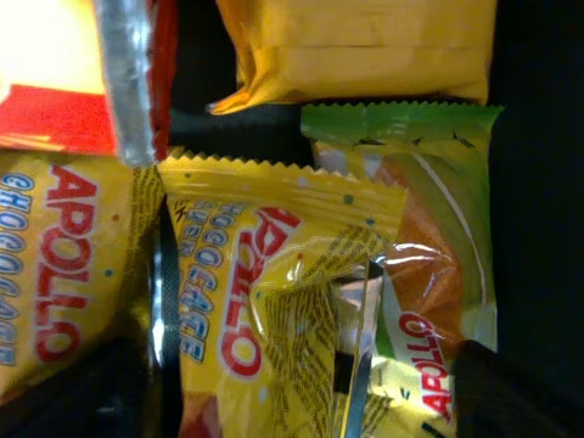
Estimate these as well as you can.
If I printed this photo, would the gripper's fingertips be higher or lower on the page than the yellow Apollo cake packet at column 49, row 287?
lower

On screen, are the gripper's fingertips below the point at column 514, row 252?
yes

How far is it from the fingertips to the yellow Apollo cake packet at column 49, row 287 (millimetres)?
54mm

